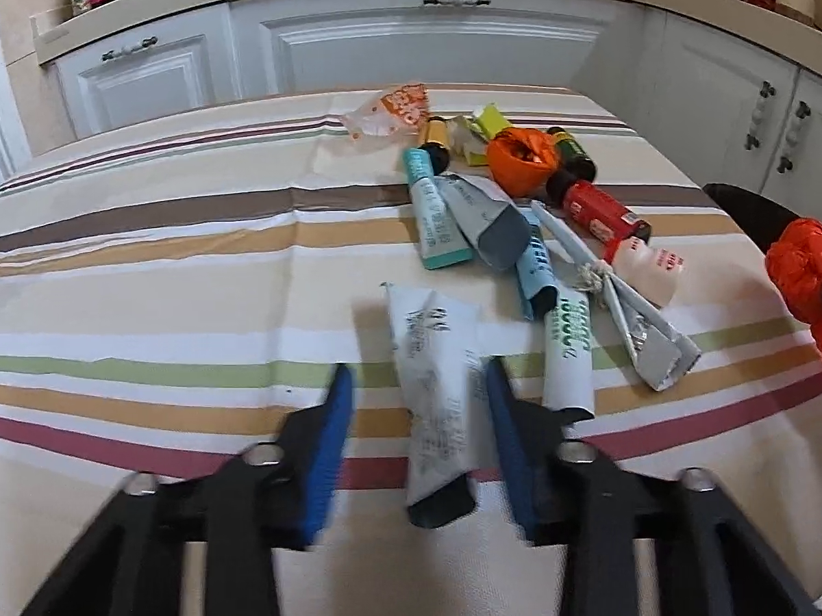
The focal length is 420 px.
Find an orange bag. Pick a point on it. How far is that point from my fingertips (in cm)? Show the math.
Where the fingertips would meet: pixel (416, 379), depth: about 13.1 cm
Orange bag: pixel (523, 157), depth: about 24.1 cm
Ahead = object depth - fingertip depth = 24.1 - 13.1 = 11.0 cm
Right of the fingertips: about 6.4 cm
Down from the fingertips: about -10.2 cm
Total distance = sqrt(ahead^2 + right^2 + down^2) = sqrt(11.0^2 + 6.4^2 + (-10.2)^2) = 16.3 cm
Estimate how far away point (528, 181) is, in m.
0.237
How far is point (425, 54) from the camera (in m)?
0.690
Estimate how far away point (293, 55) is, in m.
0.651
